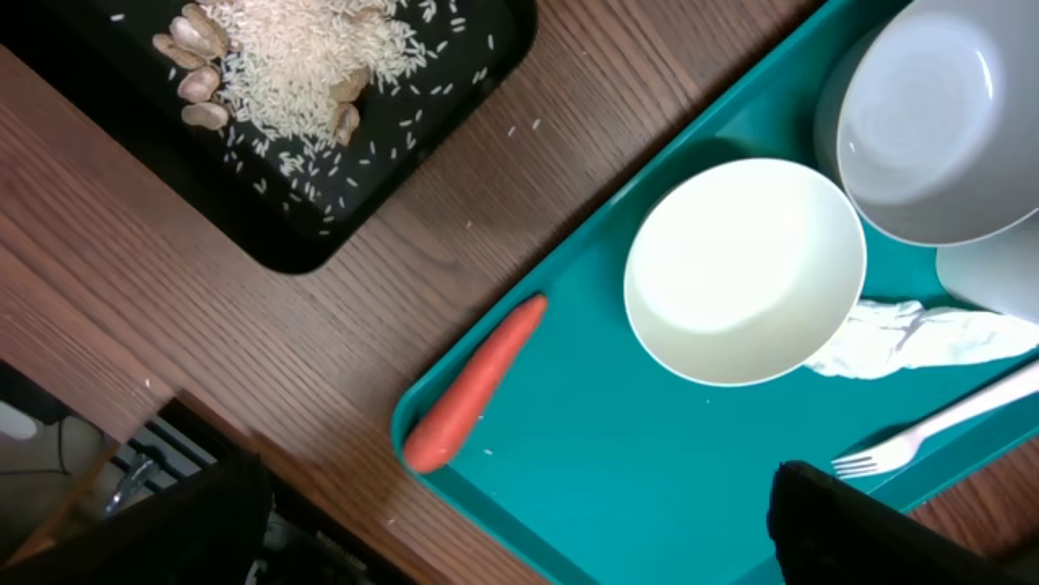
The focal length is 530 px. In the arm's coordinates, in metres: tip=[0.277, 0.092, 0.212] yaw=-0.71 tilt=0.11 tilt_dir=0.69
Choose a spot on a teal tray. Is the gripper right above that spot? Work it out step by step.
Teal tray: pixel (614, 485)
Spot straight below the gripper: (514, 221)
Gap right in the picture ~ 0.069 m
Gap up in the picture ~ -0.183 m
Picture right, in the arm's axes = (cos(yaw), sin(yaw)) = (cos(-0.71), sin(-0.71)) = (0.758, -0.652)
Picture up, in the arm's axes = (-sin(yaw), cos(yaw)) = (0.652, 0.758)
Move = gap right * picture right + gap up * picture up = 0.069 * (0.758, -0.652) + (-0.183) * (0.652, 0.758) = (-0.067, -0.184) m
New position = tip + move = (0.277, 0.092) + (-0.067, -0.184) = (0.210, -0.092) m
Length of the move = sqrt((-0.067)**2 + (-0.184)**2) = 0.196 m
Lined up (within 0.02 m)? 0.196 >= 0.02, so no
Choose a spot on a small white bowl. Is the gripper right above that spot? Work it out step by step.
Small white bowl: pixel (744, 270)
Spot straight below the gripper: (514, 221)
Gap right in the picture ~ 0.131 m
Gap up in the picture ~ -0.026 m
Picture right, in the arm's axes = (cos(yaw), sin(yaw)) = (cos(-0.71), sin(-0.71)) = (0.758, -0.652)
Picture up, in the arm's axes = (-sin(yaw), cos(yaw)) = (0.652, 0.758)
Move = gap right * picture right + gap up * picture up = 0.131 * (0.758, -0.652) + (-0.026) * (0.652, 0.758) = (0.082, -0.105) m
New position = tip + move = (0.277, 0.092) + (0.082, -0.105) = (0.359, -0.013) m
Length of the move = sqrt(0.082**2 + (-0.105)**2) = 0.133 m
Lined up (within 0.02 m)? 0.133 >= 0.02, so no
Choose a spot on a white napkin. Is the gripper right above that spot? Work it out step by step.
White napkin: pixel (893, 338)
Spot straight below the gripper: (514, 221)
Gap right in the picture ~ 0.224 m
Gap up in the picture ~ -0.064 m
Picture right, in the arm's axes = (cos(yaw), sin(yaw)) = (cos(-0.71), sin(-0.71)) = (0.758, -0.652)
Picture up, in the arm's axes = (-sin(yaw), cos(yaw)) = (0.652, 0.758)
Move = gap right * picture right + gap up * picture up = 0.224 * (0.758, -0.652) + (-0.064) * (0.652, 0.758) = (0.128, -0.195) m
New position = tip + move = (0.277, 0.092) + (0.128, -0.195) = (0.405, -0.103) m
Length of the move = sqrt(0.128**2 + (-0.195)**2) = 0.233 m
Lined up (within 0.02 m)? 0.233 >= 0.02, so no
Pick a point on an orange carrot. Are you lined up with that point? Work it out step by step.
Orange carrot: pixel (439, 437)
Spot straight below the gripper: (514, 221)
Gap right in the picture ~ -0.045 m
Gap up in the picture ~ -0.124 m
Picture right, in the arm's axes = (cos(yaw), sin(yaw)) = (cos(-0.71), sin(-0.71)) = (0.758, -0.652)
Picture up, in the arm's axes = (-sin(yaw), cos(yaw)) = (0.652, 0.758)
Move = gap right * picture right + gap up * picture up = -0.045 * (0.758, -0.652) + (-0.124) * (0.652, 0.758) = (-0.115, -0.065) m
New position = tip + move = (0.277, 0.092) + (-0.115, -0.065) = (0.162, 0.027) m
Length of the move = sqrt((-0.115)**2 + (-0.065)**2) = 0.132 m
Lined up (within 0.02 m)? 0.132 >= 0.02, so no
